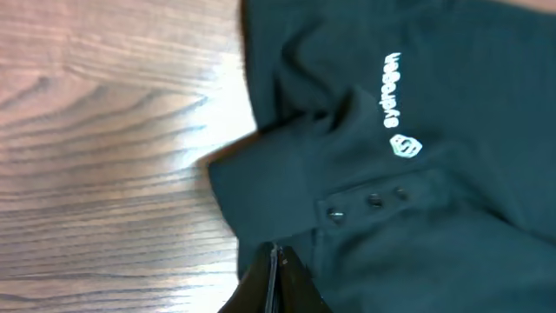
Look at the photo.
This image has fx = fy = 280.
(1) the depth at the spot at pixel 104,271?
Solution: By my estimate, the spot at pixel 104,271 is 181 mm from the camera.
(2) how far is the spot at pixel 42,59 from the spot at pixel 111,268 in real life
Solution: The spot at pixel 111,268 and the spot at pixel 42,59 sit about 135 mm from each other.
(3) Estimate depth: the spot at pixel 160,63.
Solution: The depth of the spot at pixel 160,63 is 189 mm.
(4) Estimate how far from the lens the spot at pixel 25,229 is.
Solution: From the viewpoint of this photo, the spot at pixel 25,229 is 166 mm away.
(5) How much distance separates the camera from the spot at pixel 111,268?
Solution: From the lens, the spot at pixel 111,268 is about 182 mm away.
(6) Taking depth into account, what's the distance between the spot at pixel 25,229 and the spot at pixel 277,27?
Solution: The segment joining the spot at pixel 25,229 and the spot at pixel 277,27 has a length of 210 mm.
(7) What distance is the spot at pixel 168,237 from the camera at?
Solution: The spot at pixel 168,237 sits 194 mm from the camera.
